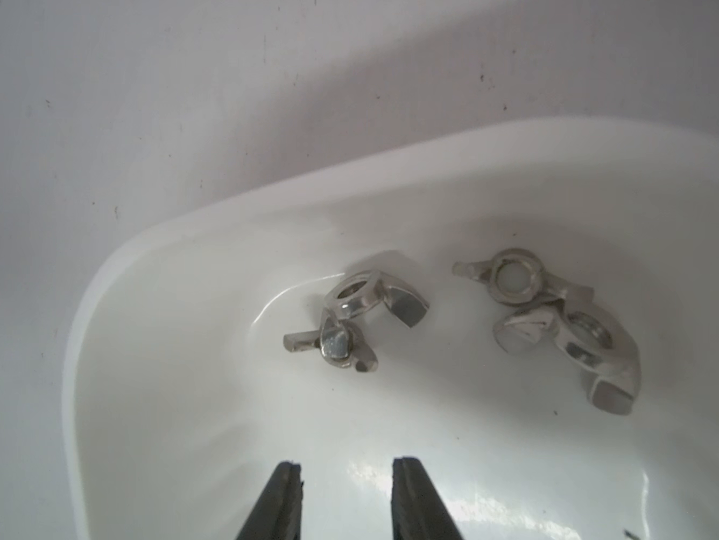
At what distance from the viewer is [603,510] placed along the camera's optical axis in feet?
0.391

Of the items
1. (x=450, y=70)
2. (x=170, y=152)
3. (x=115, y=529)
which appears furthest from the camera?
(x=170, y=152)

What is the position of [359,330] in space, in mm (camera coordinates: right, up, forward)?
(-1, -20, 132)

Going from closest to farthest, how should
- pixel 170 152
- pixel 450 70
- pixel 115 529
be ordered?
pixel 115 529 < pixel 450 70 < pixel 170 152

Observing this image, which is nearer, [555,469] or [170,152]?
[555,469]

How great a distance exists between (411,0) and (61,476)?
0.895 feet

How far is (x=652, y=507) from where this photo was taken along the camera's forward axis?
0.379 feet

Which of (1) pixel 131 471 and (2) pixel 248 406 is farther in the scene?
(2) pixel 248 406

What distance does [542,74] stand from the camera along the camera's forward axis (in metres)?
0.116

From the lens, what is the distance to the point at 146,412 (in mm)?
105

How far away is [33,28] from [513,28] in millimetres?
231

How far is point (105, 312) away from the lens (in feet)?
0.292

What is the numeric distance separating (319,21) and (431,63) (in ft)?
0.146

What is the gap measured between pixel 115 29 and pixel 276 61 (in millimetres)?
90

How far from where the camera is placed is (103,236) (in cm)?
16.2

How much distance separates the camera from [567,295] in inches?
4.40

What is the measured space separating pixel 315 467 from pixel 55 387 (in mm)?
155

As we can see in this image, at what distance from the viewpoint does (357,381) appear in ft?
0.443

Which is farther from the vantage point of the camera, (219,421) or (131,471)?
(219,421)

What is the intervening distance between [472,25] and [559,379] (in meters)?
0.104

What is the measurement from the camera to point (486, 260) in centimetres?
12.1

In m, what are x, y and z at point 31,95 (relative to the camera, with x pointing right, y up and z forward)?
(-0.178, 0.089, 0.169)

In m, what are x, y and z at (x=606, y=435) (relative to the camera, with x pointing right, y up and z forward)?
(0.069, -0.044, 0.117)
